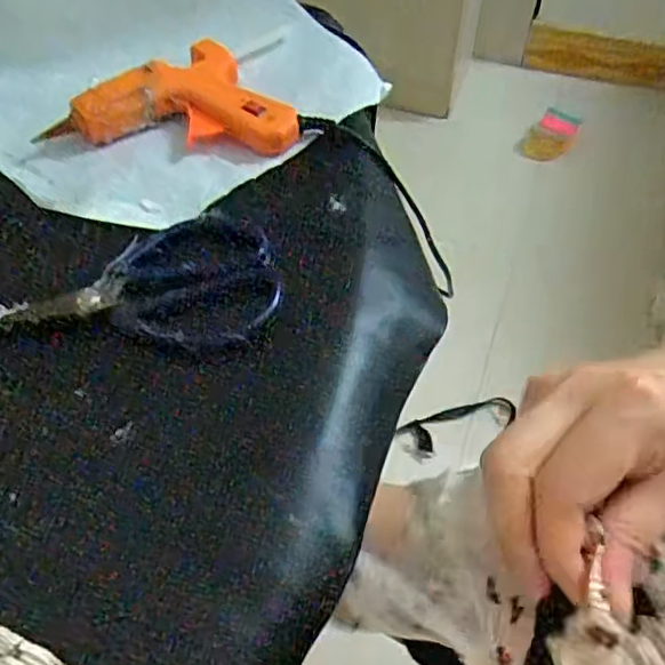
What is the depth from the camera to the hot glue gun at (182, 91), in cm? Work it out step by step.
Edge pixels: (43, 131), (292, 146)
Actual span across the view: about 16.8 cm
Span in pixels = sqrt((292 - 43)^2 + (146 - 131)^2) = 249 px
Focal length: about 680 px
Depth = focal length * actual span / span in pixels = 680 * 16.8 / 249 = 45.9 cm
